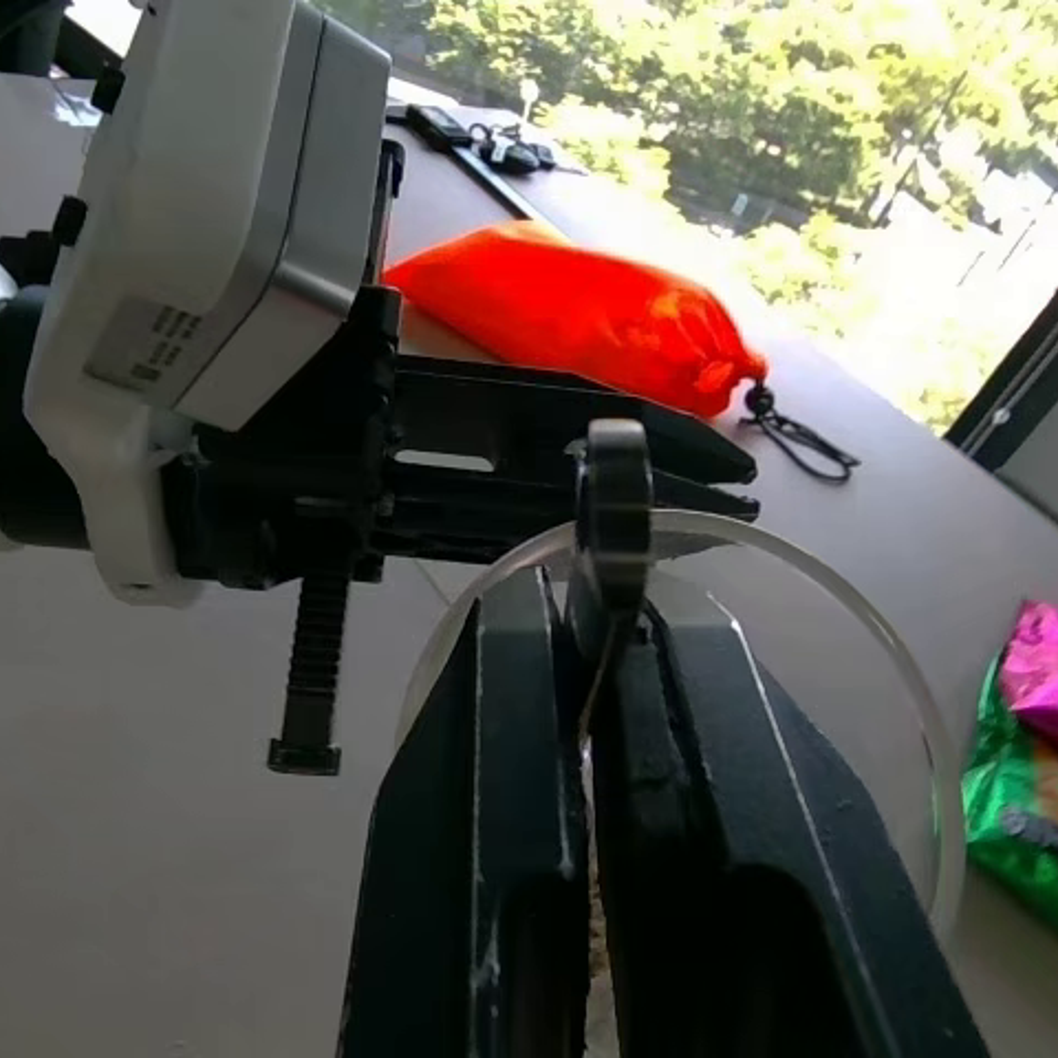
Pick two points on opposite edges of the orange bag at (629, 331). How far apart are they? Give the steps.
True size ~ 20.2 cm
Edge pixels: (417, 254), (761, 380)
Size in the image = sqrt((761 - 417)**2 + (380 - 254)**2) = 366 px
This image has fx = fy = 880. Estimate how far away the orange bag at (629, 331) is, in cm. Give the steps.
Depth = focal length * true size / size in the image = 880 * 20.2 / 366 = 48.6 cm
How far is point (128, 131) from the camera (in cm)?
9.8
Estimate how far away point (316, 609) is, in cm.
16.3
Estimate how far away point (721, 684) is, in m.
0.071
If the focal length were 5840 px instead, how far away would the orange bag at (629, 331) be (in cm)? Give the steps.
Depth = focal length * true size / size in the image = 5840 * 20.2 / 366 = 322.3 cm
